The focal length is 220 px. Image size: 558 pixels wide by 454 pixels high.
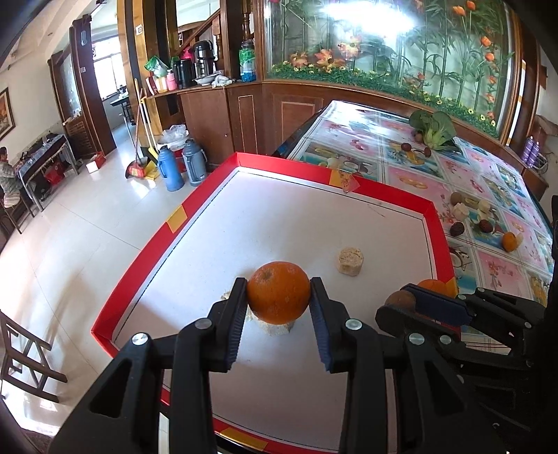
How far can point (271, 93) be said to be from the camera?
121.4 cm

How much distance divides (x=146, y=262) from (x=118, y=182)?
2.25 meters

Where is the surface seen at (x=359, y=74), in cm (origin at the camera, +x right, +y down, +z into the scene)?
(51.2, -96.8, 100.3)

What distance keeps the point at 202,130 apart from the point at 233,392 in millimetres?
1645

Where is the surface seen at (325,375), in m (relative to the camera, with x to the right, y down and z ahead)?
(0.032, 0.096, 0.116)

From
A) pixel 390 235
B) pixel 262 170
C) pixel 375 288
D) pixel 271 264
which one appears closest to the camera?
pixel 271 264

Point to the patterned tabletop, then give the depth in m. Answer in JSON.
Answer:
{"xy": [412, 182], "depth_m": 0.294}

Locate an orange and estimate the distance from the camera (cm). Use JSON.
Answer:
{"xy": [278, 292], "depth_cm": 10.1}

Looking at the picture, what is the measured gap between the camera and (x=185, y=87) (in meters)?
1.18

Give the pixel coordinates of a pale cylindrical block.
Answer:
(275,327)

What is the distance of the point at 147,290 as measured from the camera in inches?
6.30

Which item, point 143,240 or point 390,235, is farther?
point 143,240

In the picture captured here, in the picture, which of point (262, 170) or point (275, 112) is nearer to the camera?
point (262, 170)

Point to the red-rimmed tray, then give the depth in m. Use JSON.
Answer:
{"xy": [163, 229], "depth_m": 0.175}

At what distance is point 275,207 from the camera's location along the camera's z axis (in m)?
0.23

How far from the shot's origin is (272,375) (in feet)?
0.39

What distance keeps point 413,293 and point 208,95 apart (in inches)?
59.87

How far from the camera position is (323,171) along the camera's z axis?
24.1cm

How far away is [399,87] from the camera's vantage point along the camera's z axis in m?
0.95

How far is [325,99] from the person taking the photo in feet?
3.72

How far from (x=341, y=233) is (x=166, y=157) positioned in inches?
60.29
